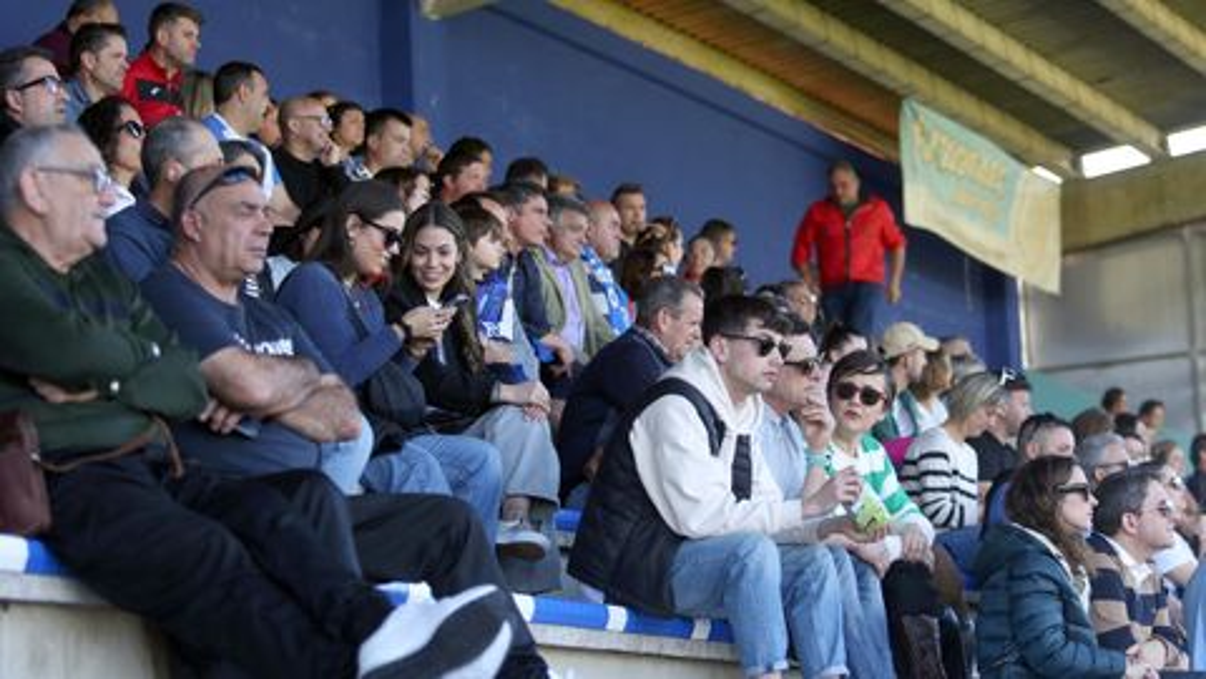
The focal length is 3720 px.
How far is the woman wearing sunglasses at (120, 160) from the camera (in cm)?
1034.9
